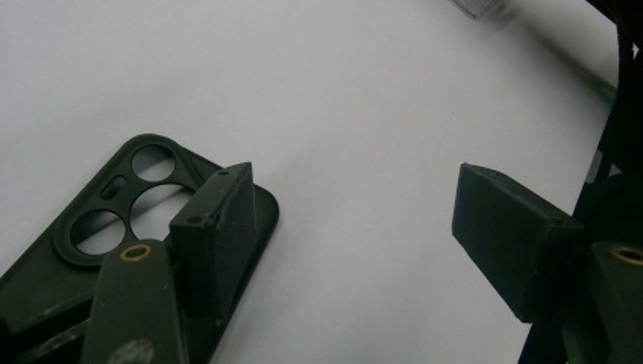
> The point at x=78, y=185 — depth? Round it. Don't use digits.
fourteen centimetres
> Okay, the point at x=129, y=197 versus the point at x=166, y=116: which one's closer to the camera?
the point at x=129, y=197
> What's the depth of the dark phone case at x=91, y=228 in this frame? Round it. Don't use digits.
thirteen centimetres
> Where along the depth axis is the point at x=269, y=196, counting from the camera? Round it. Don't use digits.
sixteen centimetres
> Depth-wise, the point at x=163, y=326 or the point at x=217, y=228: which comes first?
the point at x=163, y=326
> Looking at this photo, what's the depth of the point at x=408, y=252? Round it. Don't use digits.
eighteen centimetres
